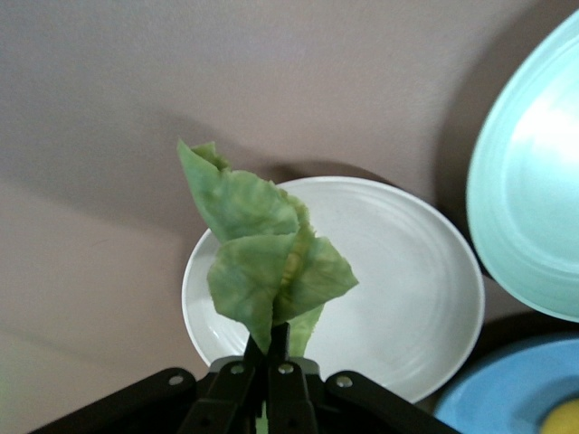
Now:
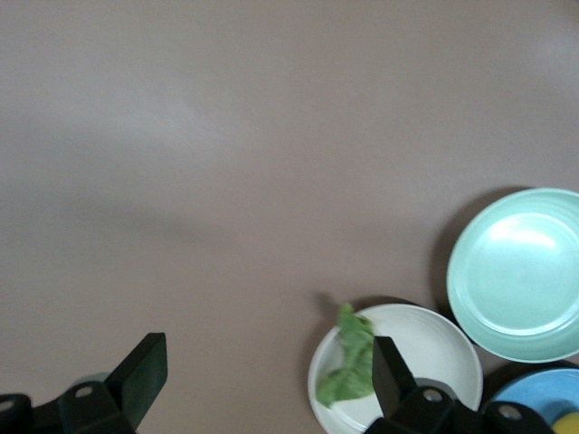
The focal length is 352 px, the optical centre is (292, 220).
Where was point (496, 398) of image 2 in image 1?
[492, 361]
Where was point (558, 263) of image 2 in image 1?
out of view
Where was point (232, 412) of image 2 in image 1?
[75, 314]
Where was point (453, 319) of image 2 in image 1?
[458, 226]
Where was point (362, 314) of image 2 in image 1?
[287, 187]
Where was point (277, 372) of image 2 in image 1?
[142, 267]
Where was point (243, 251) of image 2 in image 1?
[67, 26]
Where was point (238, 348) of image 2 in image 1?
[74, 219]
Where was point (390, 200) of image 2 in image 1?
out of view
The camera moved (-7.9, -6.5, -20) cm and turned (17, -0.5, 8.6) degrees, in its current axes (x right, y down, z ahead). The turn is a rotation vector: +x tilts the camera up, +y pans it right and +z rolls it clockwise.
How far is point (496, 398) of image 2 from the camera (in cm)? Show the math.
Match in image 1: (492, 361)
Lens distortion: small
Corrected for the turn = (492, 361) rotated by (-17, 0.5, -8.6) degrees = (562, 463)
Disparity in x = 562 − 496 = 66 px
Pixels from centre = 562 − 292 = 270 px
Depth = (focal length × move right − pixels from centre × move ahead) / disparity = (352 × (-7.9) − 270 × (-20)) / 66 = (-2780.8 − (-5400)) / 66 = 2619.2 / 66 = 39.7 cm
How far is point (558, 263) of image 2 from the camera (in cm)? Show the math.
Match in image 1: out of view, so can't triangulate
Depth by eye ≈ 39.4 cm
